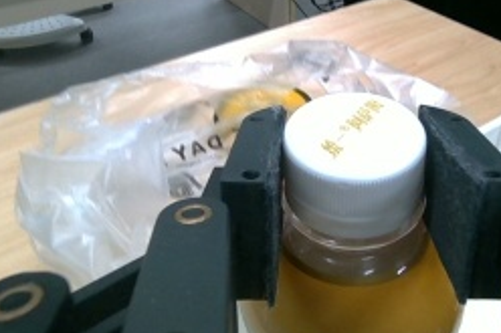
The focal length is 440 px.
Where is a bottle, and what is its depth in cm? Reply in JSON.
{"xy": [366, 305], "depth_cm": 8.1}
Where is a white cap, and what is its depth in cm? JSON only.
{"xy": [350, 212], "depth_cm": 8.0}
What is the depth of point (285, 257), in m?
0.087
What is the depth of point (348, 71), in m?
0.386
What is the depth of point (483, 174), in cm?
7.2
